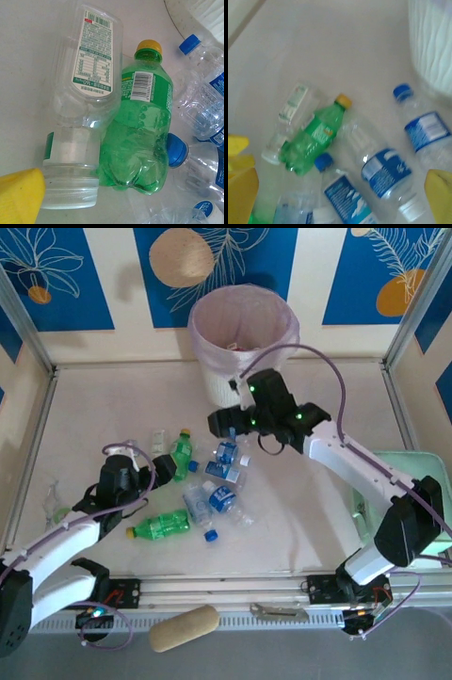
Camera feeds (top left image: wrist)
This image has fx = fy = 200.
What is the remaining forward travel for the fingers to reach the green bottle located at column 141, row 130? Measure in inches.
3
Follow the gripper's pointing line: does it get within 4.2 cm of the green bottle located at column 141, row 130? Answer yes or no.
Yes
